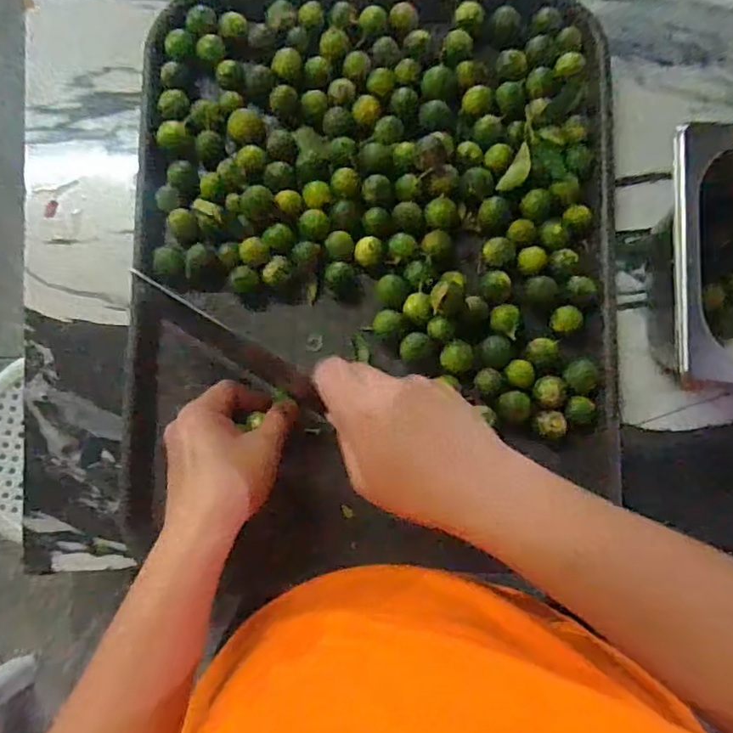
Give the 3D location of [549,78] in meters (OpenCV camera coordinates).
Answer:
(0.134, -0.211, 0.453)

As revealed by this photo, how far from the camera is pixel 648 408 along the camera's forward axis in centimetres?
43.7

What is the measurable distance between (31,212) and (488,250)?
13.60 inches

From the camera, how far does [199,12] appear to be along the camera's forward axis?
450 millimetres

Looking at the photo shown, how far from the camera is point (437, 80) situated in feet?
1.45

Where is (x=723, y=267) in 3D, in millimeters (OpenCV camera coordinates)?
(255, -69, 440)

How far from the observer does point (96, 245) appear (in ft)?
1.46

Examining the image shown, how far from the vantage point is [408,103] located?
0.45m

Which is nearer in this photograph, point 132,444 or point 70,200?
point 132,444

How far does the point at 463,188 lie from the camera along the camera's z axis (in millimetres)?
434

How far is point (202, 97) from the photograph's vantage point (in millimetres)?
445

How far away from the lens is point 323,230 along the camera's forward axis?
1.404 ft

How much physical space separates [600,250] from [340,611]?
0.31 m

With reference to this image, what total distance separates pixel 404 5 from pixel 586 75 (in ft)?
0.47

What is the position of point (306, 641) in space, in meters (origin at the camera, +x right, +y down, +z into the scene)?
(-0.034, 0.155, 0.315)

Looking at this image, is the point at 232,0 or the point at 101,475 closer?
the point at 101,475

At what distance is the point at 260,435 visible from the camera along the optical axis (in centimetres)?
35.8

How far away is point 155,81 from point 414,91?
19.3 centimetres

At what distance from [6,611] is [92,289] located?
1.16 m

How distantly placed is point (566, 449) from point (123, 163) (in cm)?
39.4
